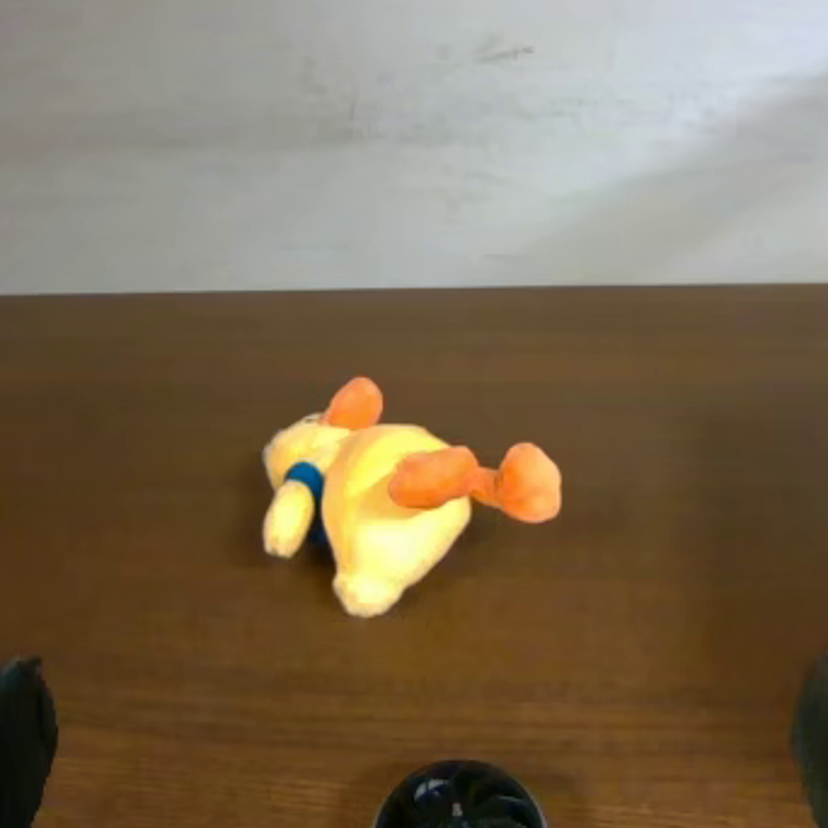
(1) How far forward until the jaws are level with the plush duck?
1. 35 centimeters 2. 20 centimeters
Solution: 2. 20 centimeters
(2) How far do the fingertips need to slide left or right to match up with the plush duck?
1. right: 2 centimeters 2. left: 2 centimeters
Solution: 2. left: 2 centimeters
